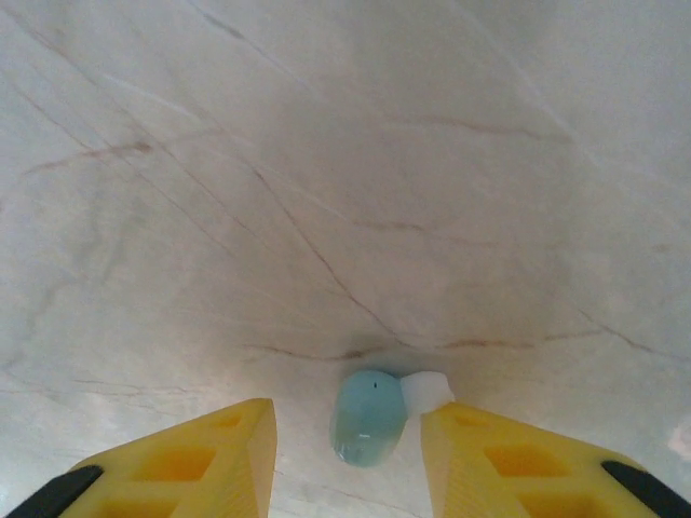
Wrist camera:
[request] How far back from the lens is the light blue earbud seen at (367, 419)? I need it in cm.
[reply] 8.3
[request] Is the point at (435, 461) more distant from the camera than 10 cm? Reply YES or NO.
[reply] NO
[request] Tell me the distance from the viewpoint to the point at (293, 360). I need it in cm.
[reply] 9.0
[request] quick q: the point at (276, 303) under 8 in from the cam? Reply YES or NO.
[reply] YES
